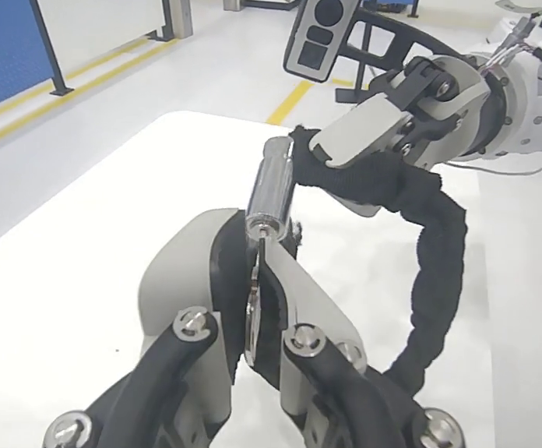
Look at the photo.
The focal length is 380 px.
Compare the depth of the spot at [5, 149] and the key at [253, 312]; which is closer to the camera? key at [253, 312]
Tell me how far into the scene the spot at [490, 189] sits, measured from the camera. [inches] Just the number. 74.4
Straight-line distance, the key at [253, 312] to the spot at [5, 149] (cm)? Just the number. 261.4
